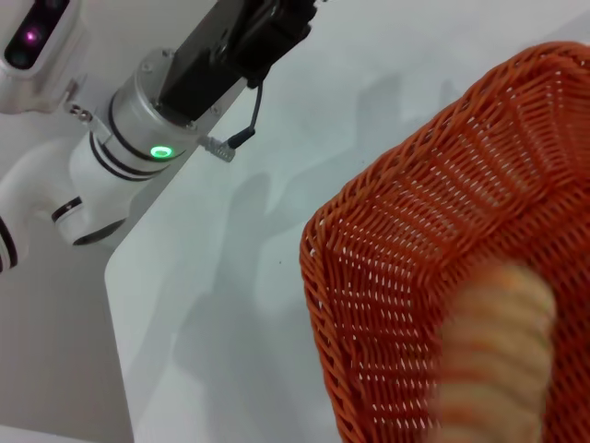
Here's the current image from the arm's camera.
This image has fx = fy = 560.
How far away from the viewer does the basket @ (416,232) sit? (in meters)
~0.40 meters.
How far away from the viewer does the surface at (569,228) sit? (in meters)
~0.36 meters.
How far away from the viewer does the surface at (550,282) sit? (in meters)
~0.36 meters.
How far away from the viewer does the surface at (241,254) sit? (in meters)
~0.60 meters.
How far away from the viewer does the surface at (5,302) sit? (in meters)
~1.01 meters.
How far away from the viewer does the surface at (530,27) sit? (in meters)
~0.43 meters.
